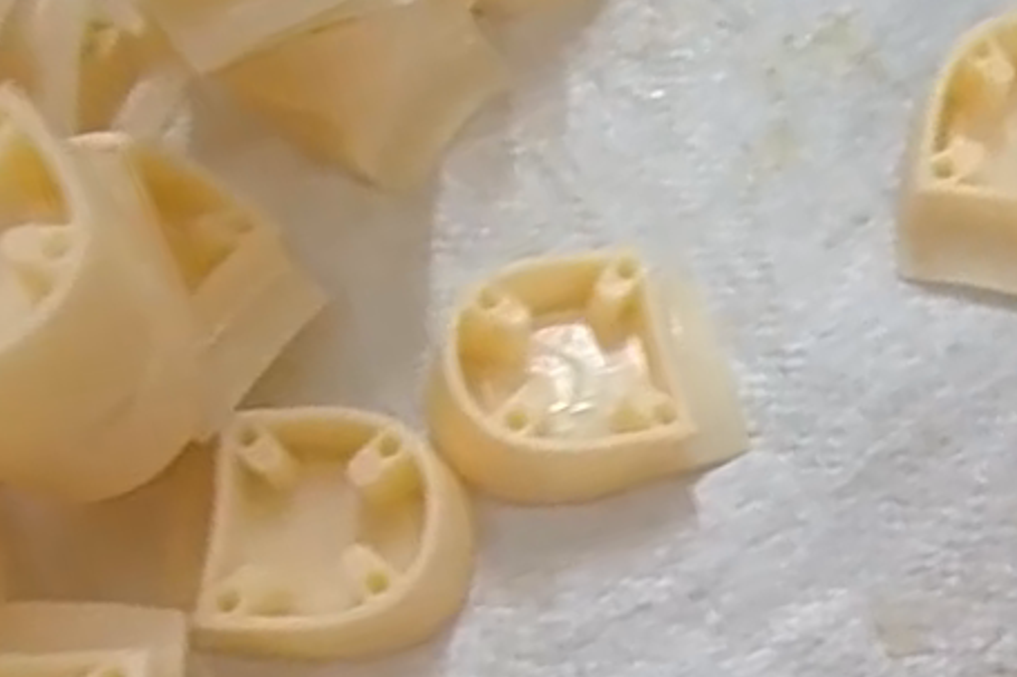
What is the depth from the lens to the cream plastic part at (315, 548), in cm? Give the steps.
Opposite edges: (206, 534), (473, 532)
Actual span across the line of sight ≈ 5.3 cm
Span in the image = √((473 - 206)² + (534 - 532)²) = 267 px
Focal length ≈ 1420 px
Depth = focal length · actual span / span in the image = 1420 · 5.3 / 267 = 28.2 cm
